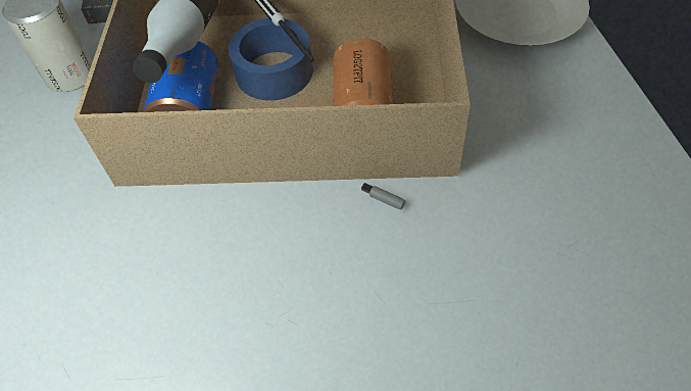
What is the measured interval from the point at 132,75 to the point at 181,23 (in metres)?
0.132

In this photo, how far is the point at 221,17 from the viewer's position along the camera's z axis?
88.7cm

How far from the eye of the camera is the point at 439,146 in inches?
26.27

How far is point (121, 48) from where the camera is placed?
0.744 m

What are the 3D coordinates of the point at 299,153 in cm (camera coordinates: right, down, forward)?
(-5.0, -4.6, 67.8)

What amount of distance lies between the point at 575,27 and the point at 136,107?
58.3 centimetres

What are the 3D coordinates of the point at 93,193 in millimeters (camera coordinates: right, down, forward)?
(-292, -3, 725)

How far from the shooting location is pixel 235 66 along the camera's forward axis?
0.770 meters

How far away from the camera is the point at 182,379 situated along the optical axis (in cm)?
59.6

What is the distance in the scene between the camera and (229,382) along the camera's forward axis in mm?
592

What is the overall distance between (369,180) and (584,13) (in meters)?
0.390

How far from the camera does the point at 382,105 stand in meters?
0.619

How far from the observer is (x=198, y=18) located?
27.80 inches

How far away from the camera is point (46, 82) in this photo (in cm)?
80.8

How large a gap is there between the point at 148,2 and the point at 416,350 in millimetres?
582

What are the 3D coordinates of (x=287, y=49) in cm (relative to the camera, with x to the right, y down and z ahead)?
(-7.8, -19.7, 83.2)
